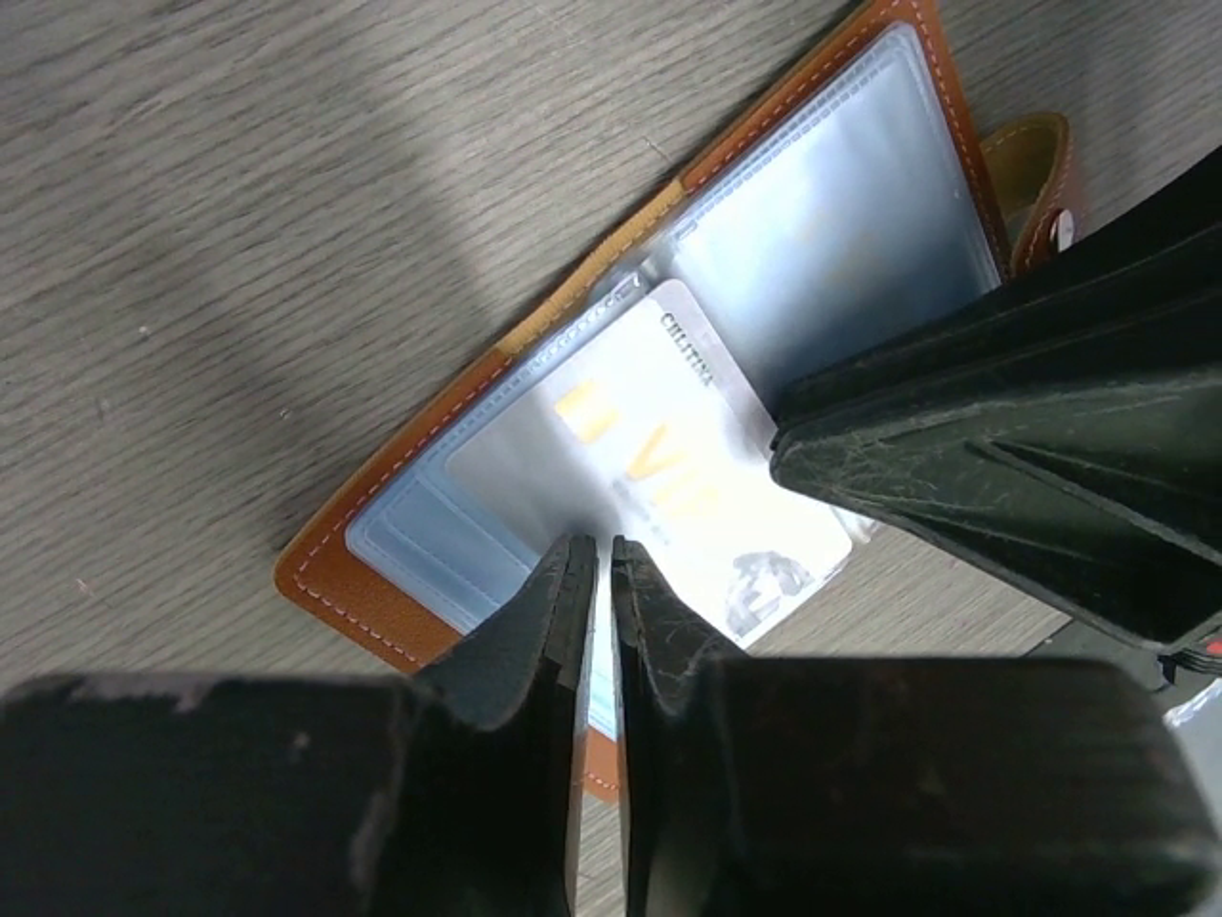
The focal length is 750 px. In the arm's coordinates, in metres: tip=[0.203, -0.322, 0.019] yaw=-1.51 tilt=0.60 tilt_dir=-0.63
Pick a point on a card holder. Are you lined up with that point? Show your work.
Card holder: at (1020, 172)
Where the gripper would land if lowered straight down: (576, 530)
Error right in the image ≈ 0.098 m
Error up in the image ≈ 0.069 m
Image right, in the arm's axes = (cos(yaw), sin(yaw)) = (cos(-1.51), sin(-1.51)) = (0.061, -0.998)
Image up, in the arm's axes = (-sin(yaw), cos(yaw)) = (0.998, 0.061)
Move = error right × image right + error up × image up = 0.098 × (0.061, -0.998) + 0.069 × (0.998, 0.061) = (0.075, -0.094) m
New position = tip + move = (0.203, -0.322) + (0.075, -0.094) = (0.278, -0.416) m
Length of the move = √(0.075² + (-0.094)²) = 0.120 m
Lined up (within 0.02 m)? 0.120 ≥ 0.02, so no
